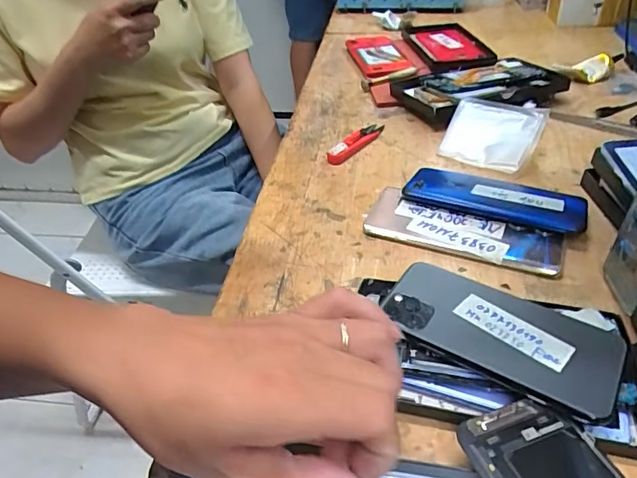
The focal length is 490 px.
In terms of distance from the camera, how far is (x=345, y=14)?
905 mm

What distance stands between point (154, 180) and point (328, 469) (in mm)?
631

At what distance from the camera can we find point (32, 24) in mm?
639

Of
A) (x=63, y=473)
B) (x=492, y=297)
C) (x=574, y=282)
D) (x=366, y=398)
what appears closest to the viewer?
(x=366, y=398)

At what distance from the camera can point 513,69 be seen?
2.034 ft

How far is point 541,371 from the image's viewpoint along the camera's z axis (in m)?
0.284

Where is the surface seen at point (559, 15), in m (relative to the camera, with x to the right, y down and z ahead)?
(0.384, -0.356, 0.789)

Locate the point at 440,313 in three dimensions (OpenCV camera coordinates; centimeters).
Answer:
(7.9, 4.9, 32.1)

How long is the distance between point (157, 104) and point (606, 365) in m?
0.659

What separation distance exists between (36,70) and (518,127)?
627mm

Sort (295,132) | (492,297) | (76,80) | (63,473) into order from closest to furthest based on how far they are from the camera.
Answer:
(492,297), (295,132), (76,80), (63,473)

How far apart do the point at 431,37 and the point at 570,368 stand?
63.3 centimetres

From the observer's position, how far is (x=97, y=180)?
2.460 feet

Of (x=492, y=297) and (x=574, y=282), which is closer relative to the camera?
(x=492, y=297)

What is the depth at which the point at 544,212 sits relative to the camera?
42.0 cm

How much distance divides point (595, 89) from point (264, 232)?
48.1 centimetres

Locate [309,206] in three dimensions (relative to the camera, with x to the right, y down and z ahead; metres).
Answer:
(-0.009, -0.031, 0.467)

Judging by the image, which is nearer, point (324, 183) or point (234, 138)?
point (324, 183)

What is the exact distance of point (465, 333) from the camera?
31.0 cm

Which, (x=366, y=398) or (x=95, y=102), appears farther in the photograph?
(x=95, y=102)

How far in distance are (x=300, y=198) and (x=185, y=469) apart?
0.298m

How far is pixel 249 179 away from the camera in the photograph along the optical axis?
2.770 feet

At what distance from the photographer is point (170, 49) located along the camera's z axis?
0.703m
